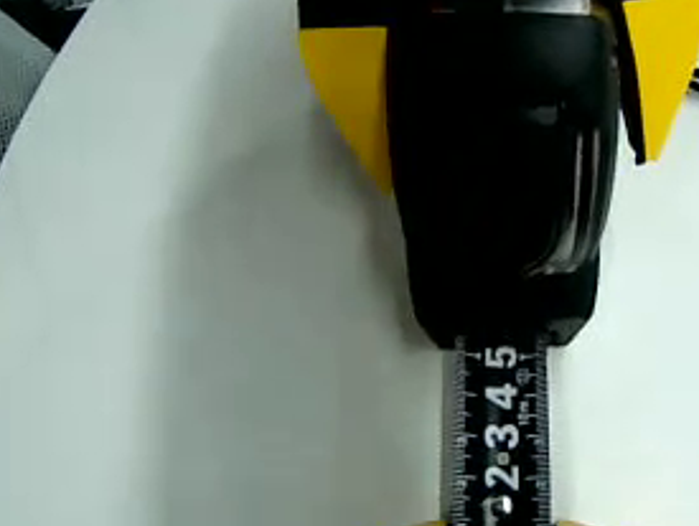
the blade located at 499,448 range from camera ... 116 mm
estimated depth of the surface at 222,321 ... 167 mm
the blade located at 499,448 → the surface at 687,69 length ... 100 mm
